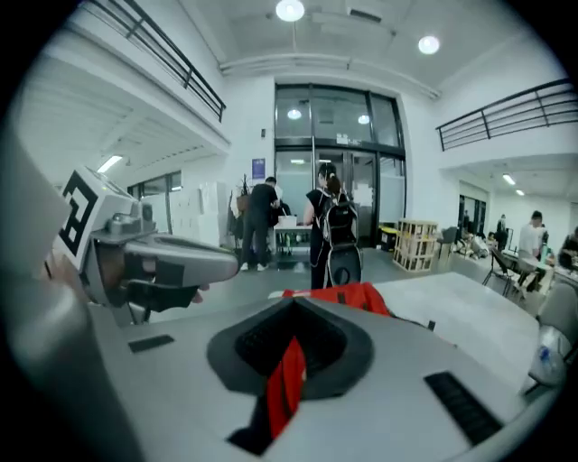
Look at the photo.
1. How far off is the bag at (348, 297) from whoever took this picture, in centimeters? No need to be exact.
33 centimeters
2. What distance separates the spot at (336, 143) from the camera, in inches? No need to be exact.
110 inches
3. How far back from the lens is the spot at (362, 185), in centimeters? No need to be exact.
306 centimeters
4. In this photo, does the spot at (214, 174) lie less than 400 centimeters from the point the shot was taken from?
yes
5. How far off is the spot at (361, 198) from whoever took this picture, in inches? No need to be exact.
122 inches
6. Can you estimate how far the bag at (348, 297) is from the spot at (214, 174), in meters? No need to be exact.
3.41 meters
